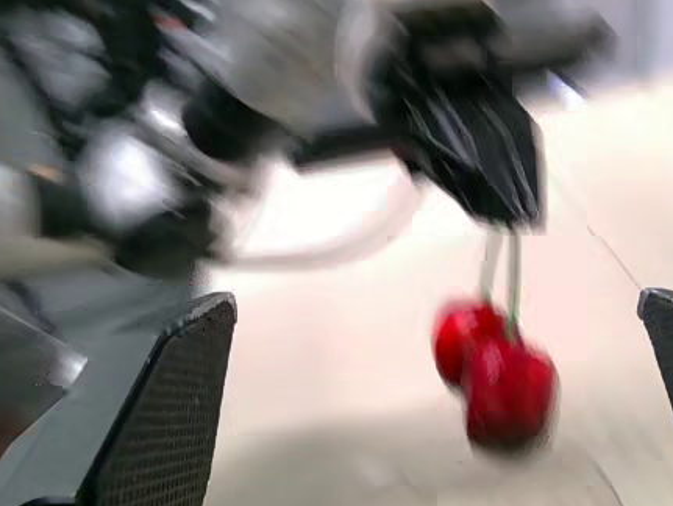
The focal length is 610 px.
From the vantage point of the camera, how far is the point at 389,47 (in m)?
0.20

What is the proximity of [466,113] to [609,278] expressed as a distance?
14.64 inches

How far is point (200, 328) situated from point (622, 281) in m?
0.48

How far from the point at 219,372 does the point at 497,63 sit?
0.485 ft

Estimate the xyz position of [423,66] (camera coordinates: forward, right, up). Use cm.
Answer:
(19.7, 2.9, 6.1)

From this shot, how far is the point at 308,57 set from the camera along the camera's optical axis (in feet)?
0.93

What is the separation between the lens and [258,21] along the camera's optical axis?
0.904 ft

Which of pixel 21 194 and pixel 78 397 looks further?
pixel 21 194

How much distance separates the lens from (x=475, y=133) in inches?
7.08

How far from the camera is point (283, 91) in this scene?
0.30m

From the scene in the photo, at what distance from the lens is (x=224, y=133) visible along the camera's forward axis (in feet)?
1.06

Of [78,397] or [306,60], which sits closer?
[78,397]

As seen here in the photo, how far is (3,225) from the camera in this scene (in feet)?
1.15

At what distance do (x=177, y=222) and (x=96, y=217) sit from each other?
0.04m

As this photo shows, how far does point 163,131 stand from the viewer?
0.34 metres

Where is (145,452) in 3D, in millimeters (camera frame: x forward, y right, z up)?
(69, -21, -22)

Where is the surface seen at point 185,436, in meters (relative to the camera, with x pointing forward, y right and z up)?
(0.080, -0.019, -0.024)

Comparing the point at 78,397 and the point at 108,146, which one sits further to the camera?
the point at 108,146

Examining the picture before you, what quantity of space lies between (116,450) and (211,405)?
1.16 inches

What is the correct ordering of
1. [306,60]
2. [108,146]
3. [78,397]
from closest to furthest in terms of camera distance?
1. [78,397]
2. [306,60]
3. [108,146]

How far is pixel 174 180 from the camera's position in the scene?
0.35 metres

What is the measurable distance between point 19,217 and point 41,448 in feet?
1.07

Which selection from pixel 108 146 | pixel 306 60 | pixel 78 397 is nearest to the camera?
pixel 78 397
